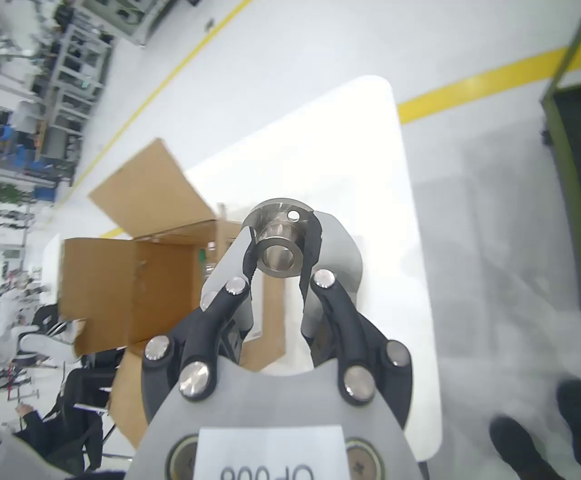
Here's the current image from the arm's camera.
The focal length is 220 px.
the sleeve at (278, 255) camera range: 124 mm
range to the spot at pixel (347, 331): 70 mm
viewer distance to the spot at pixel (51, 166): 4232 mm
camera range to the spot at pixel (353, 234): 351 mm
the spot at pixel (221, 180) range from camera: 563 mm
